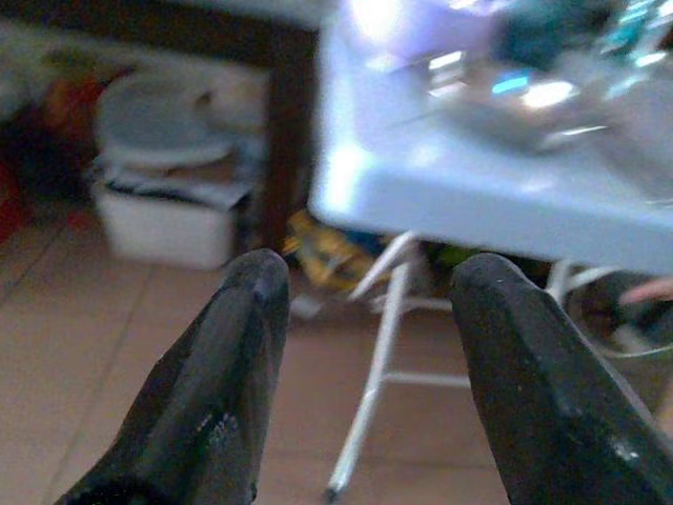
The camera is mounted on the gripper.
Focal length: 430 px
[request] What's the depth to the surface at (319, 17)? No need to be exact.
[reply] 518 mm.
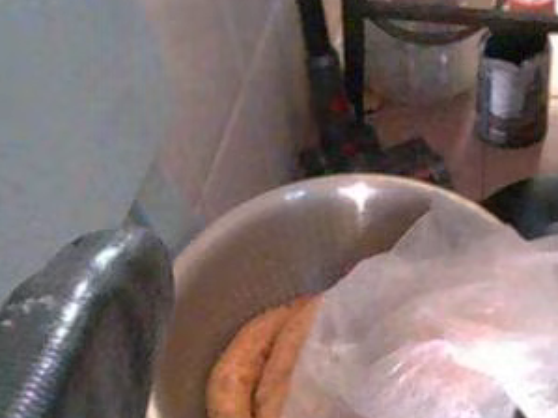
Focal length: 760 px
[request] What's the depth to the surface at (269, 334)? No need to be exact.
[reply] 606 mm.
